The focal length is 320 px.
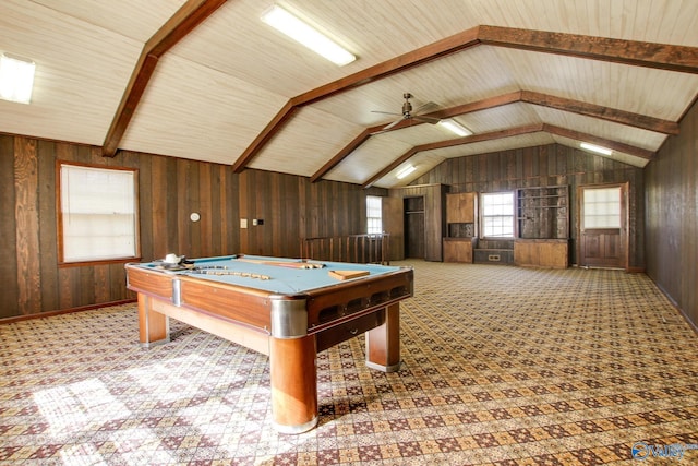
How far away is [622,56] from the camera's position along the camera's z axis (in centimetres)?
287

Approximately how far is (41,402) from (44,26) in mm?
3693

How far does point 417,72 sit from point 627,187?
21.6ft

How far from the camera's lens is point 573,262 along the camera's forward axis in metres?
8.64

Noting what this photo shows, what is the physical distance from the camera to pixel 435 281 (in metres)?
7.05

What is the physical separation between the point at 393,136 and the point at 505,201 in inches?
167

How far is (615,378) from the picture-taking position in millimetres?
2523

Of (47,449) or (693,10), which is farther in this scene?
(693,10)

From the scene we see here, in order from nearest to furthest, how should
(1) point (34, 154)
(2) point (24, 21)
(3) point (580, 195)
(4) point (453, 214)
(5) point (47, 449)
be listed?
1. (5) point (47, 449)
2. (2) point (24, 21)
3. (1) point (34, 154)
4. (3) point (580, 195)
5. (4) point (453, 214)

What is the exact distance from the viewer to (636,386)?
2.39m

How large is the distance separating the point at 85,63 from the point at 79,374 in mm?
3594

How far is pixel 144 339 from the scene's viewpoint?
3.38 meters

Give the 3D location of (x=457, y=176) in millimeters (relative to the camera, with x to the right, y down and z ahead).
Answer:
(3612, -1888, 10594)

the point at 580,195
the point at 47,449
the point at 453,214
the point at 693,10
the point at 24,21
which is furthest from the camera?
the point at 453,214

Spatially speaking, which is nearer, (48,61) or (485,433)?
(485,433)

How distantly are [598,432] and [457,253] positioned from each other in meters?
8.64

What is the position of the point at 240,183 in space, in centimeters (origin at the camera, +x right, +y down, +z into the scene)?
(-246, -111, 720)

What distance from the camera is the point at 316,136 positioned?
23.3 ft

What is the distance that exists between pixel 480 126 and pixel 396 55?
401cm

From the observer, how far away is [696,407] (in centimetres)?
211

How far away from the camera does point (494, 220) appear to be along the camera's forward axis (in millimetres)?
9984

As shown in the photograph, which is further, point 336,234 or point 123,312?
point 336,234

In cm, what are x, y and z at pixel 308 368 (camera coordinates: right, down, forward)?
(-25, 82, 194)
